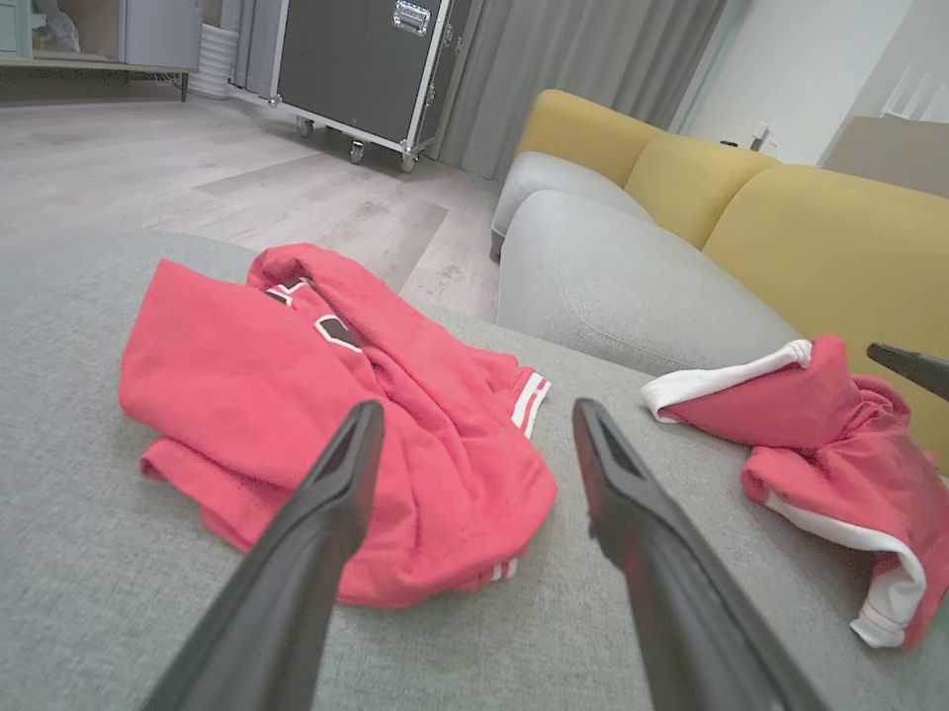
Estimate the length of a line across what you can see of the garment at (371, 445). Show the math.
Actual span ≈ 18.9 cm
Edges: (137, 318), (532, 533)
Span in pixels = √((532 − 137)² + (533 − 318)²) = 450 px
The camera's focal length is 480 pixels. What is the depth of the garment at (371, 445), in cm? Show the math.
Depth = focal length × actual span ÷ span in pixels = 480 × 18.9 ÷ 450 = 20.2 cm
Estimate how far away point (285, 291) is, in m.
0.262
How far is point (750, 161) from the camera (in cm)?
155.1
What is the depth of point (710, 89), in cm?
277.0
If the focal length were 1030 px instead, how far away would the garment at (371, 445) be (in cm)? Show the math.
Depth = focal length × actual span ÷ span in pixels = 1030 × 18.9 ÷ 450 = 43.3 cm
